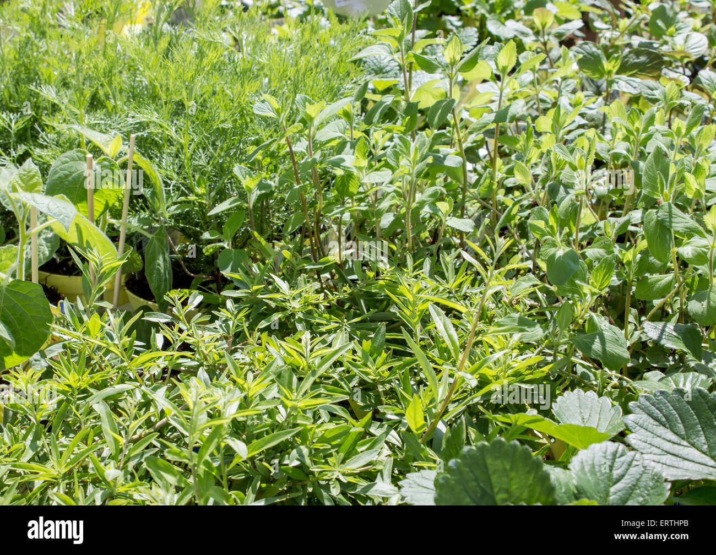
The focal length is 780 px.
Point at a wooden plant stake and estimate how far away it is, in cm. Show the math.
Position in the image: (124, 219)
Endpoints: (115, 309), (133, 135)
Span in the image = √((133 − 115)² + (309 − 135)²) = 175 px
Real span ≈ 13.6 cm
Depth = focal length × real span / span in the image = 780 × 13.6 / 175 = 60.6 cm
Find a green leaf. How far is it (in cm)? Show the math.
Position in the image: (494, 476)
Endpoints: (435, 480), (548, 474)
Span in the image = √((548 − 435)² + (480 − 474)²) = 113 px
Real span ≈ 6.1 cm
Depth = focal length × real span / span in the image = 780 × 6.1 / 113 = 42.1 cm
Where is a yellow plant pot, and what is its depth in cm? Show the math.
Position in the image: (76, 286)
Endpoints: (39, 280), (126, 295)
Span in the image = √((126 − 39)² + (295 − 280)²) = 88 px
Real span ≈ 9.0 cm
Depth = focal length × real span / span in the image = 780 × 9.0 / 88 = 79.8 cm
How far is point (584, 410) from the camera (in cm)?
49.3
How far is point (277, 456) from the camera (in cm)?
47.1
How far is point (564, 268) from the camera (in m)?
0.525
